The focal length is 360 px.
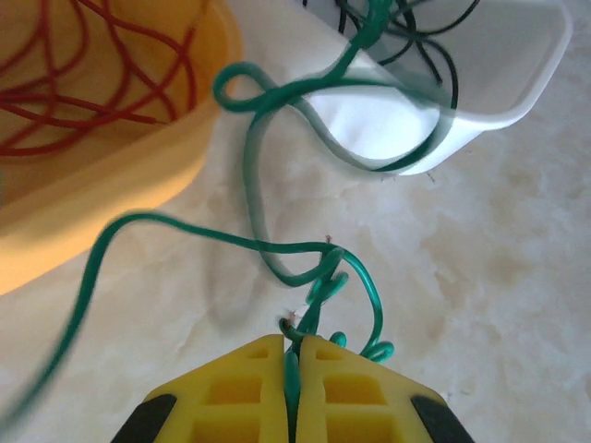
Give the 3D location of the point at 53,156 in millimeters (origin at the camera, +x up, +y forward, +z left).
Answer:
(31, 161, 106)

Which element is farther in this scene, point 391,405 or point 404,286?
point 404,286

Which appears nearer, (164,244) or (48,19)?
(164,244)

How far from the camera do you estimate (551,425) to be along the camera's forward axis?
0.555 feet

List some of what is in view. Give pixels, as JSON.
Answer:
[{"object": "green cable", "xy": [269, 247]}]

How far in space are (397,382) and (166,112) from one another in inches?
6.55

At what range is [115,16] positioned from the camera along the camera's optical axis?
186 mm

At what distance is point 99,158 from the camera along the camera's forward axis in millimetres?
167

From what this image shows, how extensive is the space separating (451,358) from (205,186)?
144 mm

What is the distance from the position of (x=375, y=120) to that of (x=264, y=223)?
7.1 cm

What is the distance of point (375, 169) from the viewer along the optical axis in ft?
0.66

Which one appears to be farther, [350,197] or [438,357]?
[350,197]

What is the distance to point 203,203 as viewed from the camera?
0.571 ft

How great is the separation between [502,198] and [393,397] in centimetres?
20.0

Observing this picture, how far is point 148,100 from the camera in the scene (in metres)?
0.18

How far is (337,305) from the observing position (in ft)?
0.56

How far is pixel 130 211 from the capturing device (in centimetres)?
14.3

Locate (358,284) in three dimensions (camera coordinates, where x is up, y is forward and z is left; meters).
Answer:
(-0.029, 0.176, -0.033)
